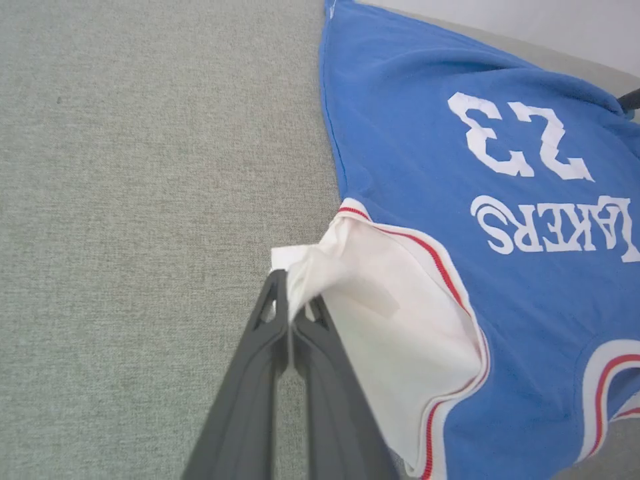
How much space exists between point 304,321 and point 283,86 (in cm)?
20.5

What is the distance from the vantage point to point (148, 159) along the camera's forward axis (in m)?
0.184

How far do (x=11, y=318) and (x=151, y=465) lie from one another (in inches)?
3.59

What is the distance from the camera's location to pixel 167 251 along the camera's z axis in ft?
0.547

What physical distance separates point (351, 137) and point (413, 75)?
0.339ft

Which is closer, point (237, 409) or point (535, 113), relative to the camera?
point (237, 409)

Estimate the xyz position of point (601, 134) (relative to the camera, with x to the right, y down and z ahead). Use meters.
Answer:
(0.274, -0.103, 0.324)

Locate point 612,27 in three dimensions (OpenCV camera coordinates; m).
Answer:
(0.529, -0.384, 0.583)

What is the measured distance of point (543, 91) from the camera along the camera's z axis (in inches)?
12.60

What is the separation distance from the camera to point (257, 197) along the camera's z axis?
191mm

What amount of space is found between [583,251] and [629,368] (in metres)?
0.080

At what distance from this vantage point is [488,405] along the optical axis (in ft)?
0.545

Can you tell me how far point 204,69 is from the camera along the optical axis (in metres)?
0.229

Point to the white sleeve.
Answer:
(385, 301)

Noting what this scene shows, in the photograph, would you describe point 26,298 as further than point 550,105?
No

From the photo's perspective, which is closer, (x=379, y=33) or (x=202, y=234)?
(x=202, y=234)

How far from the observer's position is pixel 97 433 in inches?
5.36

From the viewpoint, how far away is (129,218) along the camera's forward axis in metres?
0.168
